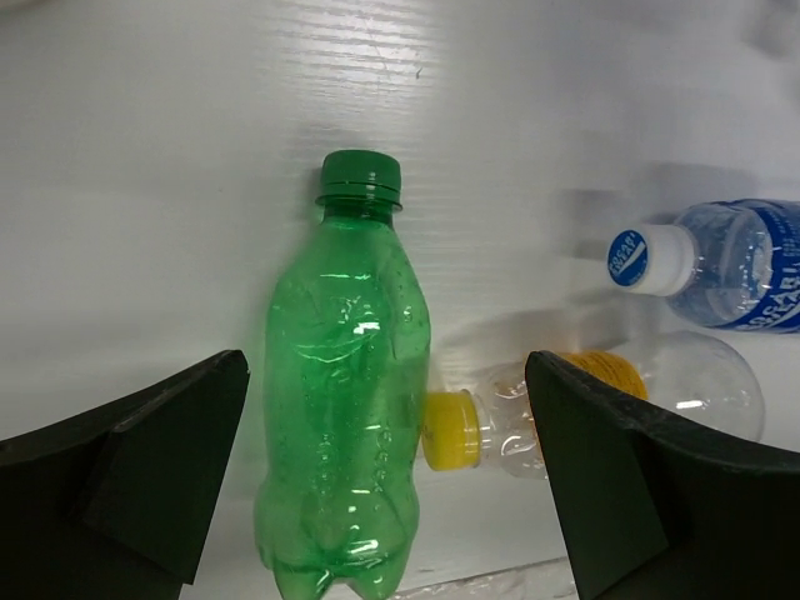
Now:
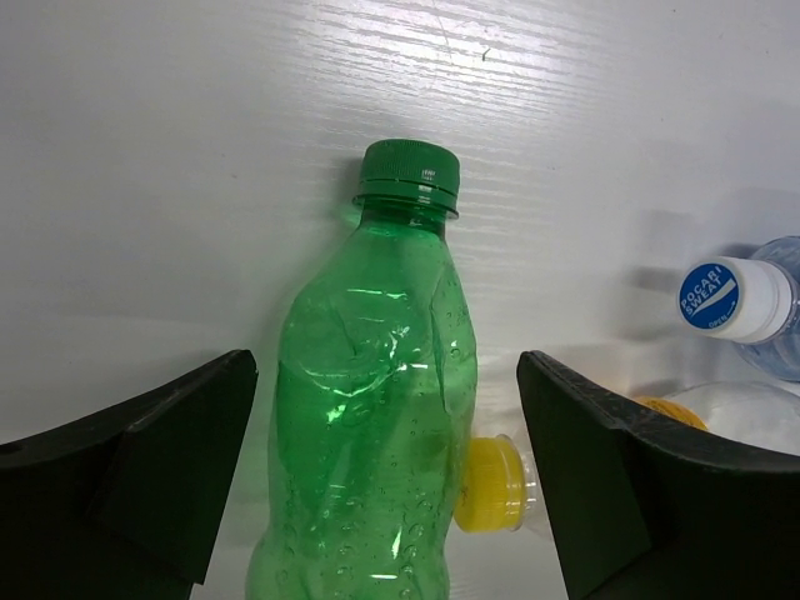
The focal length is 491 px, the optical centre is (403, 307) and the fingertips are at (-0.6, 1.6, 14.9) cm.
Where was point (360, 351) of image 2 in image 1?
[335, 325]
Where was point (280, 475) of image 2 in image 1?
[275, 435]
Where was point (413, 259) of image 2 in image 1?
[370, 246]
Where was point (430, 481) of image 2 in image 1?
[396, 425]
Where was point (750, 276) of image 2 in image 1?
[658, 238]
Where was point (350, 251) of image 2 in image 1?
[318, 243]
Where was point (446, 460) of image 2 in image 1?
[404, 403]
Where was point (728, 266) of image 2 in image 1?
[639, 231]
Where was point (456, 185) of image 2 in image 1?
[399, 183]
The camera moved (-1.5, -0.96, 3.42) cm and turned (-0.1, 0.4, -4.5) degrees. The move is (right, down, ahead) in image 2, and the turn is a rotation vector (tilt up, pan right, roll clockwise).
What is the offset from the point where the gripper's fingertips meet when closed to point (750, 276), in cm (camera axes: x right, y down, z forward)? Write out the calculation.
In image 1: (658, 238)
Lens distortion: small
Corrected for the turn = (658, 238) rotated by (0.1, -0.4, 4.5) degrees = (658, 257)
Shift in x = 658 - 750 = -92 px
Pixels from centre = 658 - 403 = 255 px
Depth = (focal length * move right - pixels from centre * move ahead) / shift = (491 * (-1.5) - 255 * 3.42) / (-92) = (-736.5 - 872.1) / (-92) = -1608.6 / (-92) = 17.5 cm
Right of the camera ~ 12.6 cm
Down from the camera ~ -1.1 cm
From the fingertips = (right, down, depth) - fingertips = (12.6, -1.1, 17.5) - (-0.6, 1.6, 14.9) = (13.2, -2.7, 2.6) cm
If I closed now, would that point be between the fingertips? no
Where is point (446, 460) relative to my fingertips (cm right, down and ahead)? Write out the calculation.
In image 1: (404, 403)
Lens distortion: small
Corrected for the turn = (404, 403) rotated by (0.1, -0.4, 4.5) degrees = (393, 402)
Shift in y = 402 - 460 = -58 px
Pixels from centre = 402 - 307 = 95 px
Depth = (focal length * move down - pixels from centre * move ahead) / shift = (491 * (-0.96) - 95 * 3.42) / (-58) = (-471.36 - 324.9) / (-58) = -796.26 / (-58) = 13.7 cm
Right of the camera = (x - centre x) * depth / focal length = (446 - 403) * 13.7 / 491 = 1.2 cm
Down from the camera = (y - centre y) * depth / focal length = (460 - 307) * 13.7 / 491 = 4.3 cm
From the fingertips = (right, down, depth) - fingertips = (1.2, 4.3, 13.7) - (-0.6, 1.6, 14.9) = (1.8, 2.7, -1.2) cm
If I closed now, would that point be between the fingertips? maybe
